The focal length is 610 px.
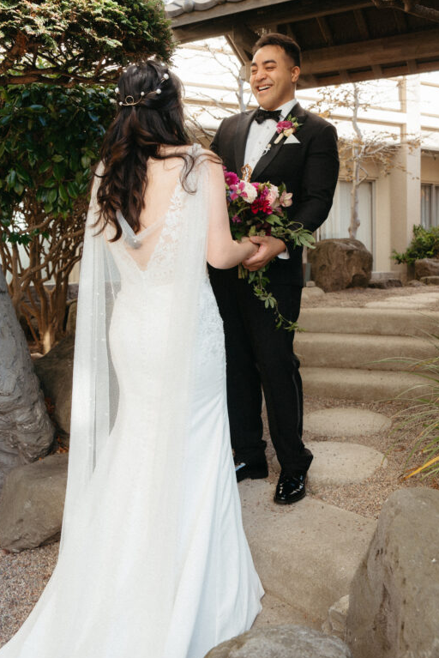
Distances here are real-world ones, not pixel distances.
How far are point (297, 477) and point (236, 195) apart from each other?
149cm

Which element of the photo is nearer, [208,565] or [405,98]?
[208,565]

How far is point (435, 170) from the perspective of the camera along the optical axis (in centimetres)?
1654

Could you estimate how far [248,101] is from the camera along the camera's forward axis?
42.2 ft

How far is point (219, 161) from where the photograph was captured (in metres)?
2.44

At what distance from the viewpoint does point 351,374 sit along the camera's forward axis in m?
5.12

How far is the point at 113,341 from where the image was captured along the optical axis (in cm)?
259

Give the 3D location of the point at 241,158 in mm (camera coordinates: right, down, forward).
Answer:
(120, -937, 3334)

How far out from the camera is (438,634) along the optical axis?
1.72 metres

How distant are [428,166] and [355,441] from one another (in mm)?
14171

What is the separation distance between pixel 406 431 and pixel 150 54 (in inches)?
115

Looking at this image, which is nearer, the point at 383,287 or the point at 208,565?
the point at 208,565

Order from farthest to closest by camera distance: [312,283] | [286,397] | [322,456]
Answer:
[312,283]
[322,456]
[286,397]

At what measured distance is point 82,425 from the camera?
2634mm

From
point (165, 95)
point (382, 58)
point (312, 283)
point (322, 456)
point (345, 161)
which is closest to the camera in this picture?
point (165, 95)

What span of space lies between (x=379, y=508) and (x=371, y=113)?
13.0 meters

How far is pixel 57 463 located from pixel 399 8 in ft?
12.2

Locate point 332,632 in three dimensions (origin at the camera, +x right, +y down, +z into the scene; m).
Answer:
(0.42, 1.13, 2.33)

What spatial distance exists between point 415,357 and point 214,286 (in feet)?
8.01

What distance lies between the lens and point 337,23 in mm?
6327

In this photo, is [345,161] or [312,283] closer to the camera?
[312,283]

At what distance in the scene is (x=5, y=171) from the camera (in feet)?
13.7

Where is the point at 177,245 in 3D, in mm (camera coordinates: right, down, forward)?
(-168, -330, 2421)
